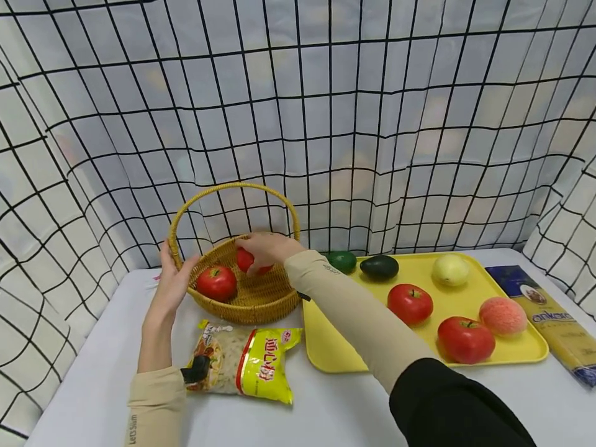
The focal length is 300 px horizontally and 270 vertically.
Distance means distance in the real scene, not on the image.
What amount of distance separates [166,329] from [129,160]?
0.394 meters

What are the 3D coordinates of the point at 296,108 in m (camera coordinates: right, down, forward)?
(-0.002, -0.239, 0.567)

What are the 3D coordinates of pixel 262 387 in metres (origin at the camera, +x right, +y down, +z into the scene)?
(-0.056, 0.285, 0.474)

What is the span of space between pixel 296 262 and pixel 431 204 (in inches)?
16.92

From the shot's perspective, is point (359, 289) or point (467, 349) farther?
point (467, 349)

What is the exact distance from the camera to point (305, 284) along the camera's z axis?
436mm

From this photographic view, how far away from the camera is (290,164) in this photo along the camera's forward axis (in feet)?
2.082

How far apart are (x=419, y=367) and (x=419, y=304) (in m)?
0.304

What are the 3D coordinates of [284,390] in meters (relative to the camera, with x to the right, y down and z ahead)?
(-0.022, 0.293, 0.477)

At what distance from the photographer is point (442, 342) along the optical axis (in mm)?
522

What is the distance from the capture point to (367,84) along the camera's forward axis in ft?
1.806

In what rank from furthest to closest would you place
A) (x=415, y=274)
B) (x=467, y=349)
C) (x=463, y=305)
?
(x=415, y=274), (x=463, y=305), (x=467, y=349)

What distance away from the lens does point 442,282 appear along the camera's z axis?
662 mm

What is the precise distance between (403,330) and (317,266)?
150mm

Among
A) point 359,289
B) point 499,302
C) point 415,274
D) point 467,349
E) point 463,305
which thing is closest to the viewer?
point 359,289

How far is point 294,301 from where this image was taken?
2.045 feet

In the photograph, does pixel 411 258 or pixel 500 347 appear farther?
pixel 411 258

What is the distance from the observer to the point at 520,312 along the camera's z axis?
550 millimetres

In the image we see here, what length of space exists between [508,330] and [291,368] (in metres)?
0.387

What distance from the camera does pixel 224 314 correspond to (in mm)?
580

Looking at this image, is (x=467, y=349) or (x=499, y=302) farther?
(x=499, y=302)

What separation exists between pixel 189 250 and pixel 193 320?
21.7cm

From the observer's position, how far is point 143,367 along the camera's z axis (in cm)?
40.0
